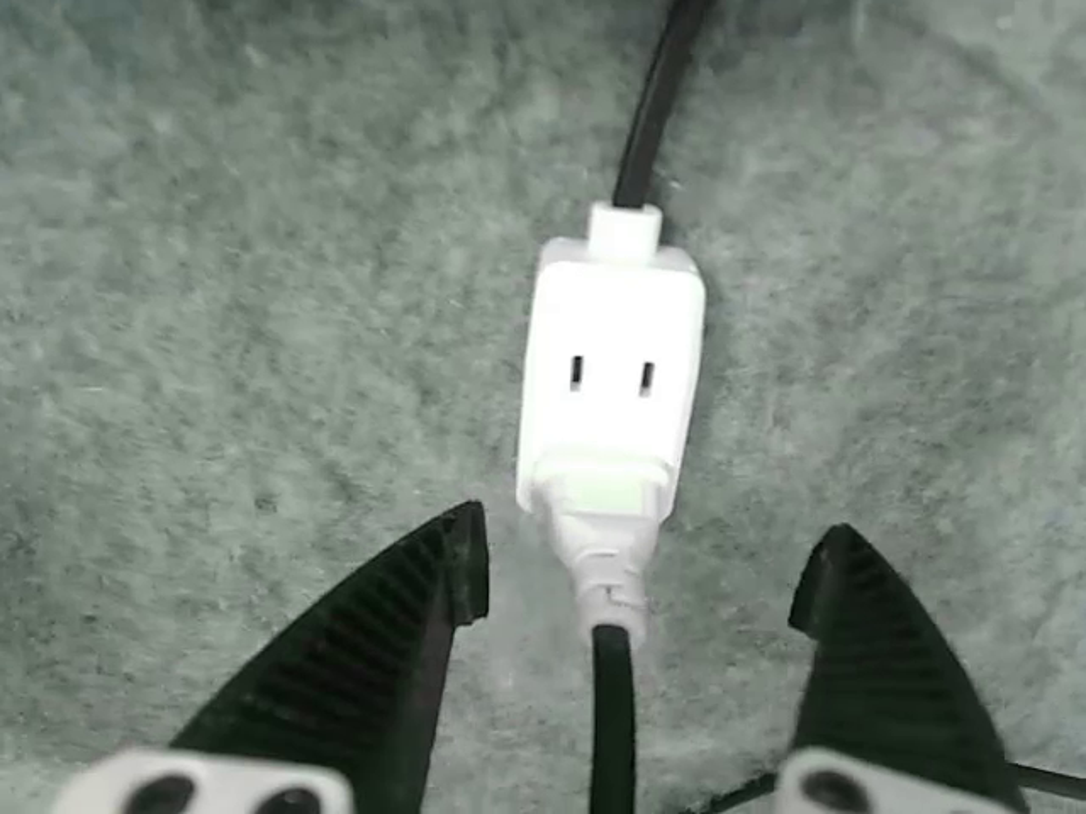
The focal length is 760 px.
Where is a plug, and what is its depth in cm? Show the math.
Pixel: (613, 356)
Edges: (523, 409), (687, 432)
Size in the image = √((687 - 523)² + (432 - 409)²) = 166 px
Actual size ≈ 3.0 cm
Depth = focal length × actual size / size in the image = 760 × 3.0 / 166 = 13.7 cm
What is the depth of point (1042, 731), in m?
0.188
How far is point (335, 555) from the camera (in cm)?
18.1
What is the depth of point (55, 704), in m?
0.216
